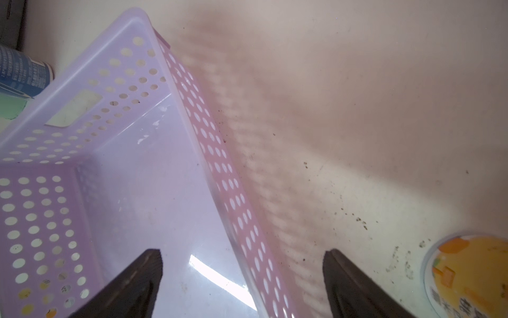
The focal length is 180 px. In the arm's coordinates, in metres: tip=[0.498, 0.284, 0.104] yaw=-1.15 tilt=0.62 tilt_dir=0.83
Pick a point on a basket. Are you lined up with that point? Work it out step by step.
Basket: at (120, 180)
Where the gripper would land if lowered straight down: (270, 220)
Gap right in the picture ≈ -0.204 m
Gap up in the picture ≈ 0.034 m
Picture right, in the arm's axes = (cos(yaw), sin(yaw)) = (cos(-1.15), sin(-1.15)) = (0.408, -0.913)
Picture up, in the arm's axes = (-sin(yaw), cos(yaw)) = (0.913, 0.408)
Move = gap right × picture right + gap up × picture up = -0.204 × (0.408, -0.913) + 0.034 × (0.913, 0.408) = (-0.052, 0.200) m
New position = tip + move = (0.498, 0.284) + (-0.052, 0.200) = (0.446, 0.484) m
Length of the move = √((-0.052)² + 0.200²) = 0.207 m
Lined up (within 0.02 m)? 0.207 ≥ 0.02, so no
